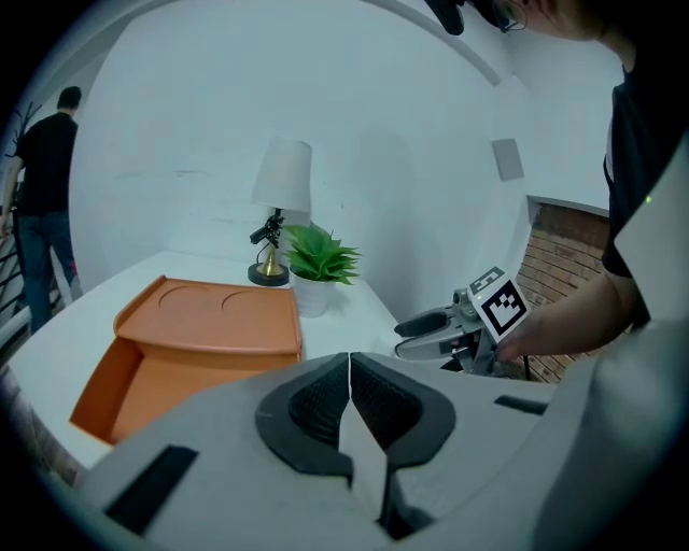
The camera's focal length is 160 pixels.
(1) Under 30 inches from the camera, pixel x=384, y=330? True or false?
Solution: True
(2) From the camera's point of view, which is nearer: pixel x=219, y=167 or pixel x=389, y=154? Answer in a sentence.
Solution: Of the two, pixel x=219, y=167 and pixel x=389, y=154, the one nearest the camera is pixel x=219, y=167.
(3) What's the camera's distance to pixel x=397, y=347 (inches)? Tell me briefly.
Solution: The camera is separated from pixel x=397, y=347 by 8.7 inches.
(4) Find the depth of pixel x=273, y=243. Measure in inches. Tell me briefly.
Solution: Judging by eye, pixel x=273, y=243 is 17.2 inches from the camera.
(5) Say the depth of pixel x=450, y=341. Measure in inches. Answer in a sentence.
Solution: The estimated depth of pixel x=450, y=341 from the camera is 7.4 inches.
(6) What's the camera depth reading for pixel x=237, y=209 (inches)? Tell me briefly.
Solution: Pixel x=237, y=209 is at a depth of 18.2 inches.
